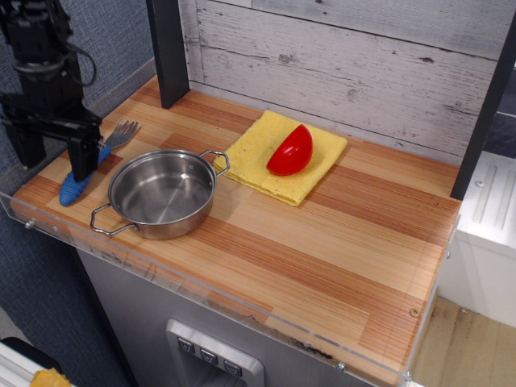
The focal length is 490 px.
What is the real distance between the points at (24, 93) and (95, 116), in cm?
6.0
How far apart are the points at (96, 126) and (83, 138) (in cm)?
1.5
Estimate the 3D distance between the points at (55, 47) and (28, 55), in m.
0.021
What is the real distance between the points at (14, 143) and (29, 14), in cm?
12.1
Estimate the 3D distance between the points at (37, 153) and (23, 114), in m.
0.043
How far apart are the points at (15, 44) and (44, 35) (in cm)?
2.5
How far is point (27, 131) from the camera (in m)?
0.447
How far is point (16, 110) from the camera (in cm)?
44.3
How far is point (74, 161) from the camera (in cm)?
43.7
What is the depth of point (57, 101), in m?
0.418
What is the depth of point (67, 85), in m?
0.424
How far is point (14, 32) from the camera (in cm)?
37.6
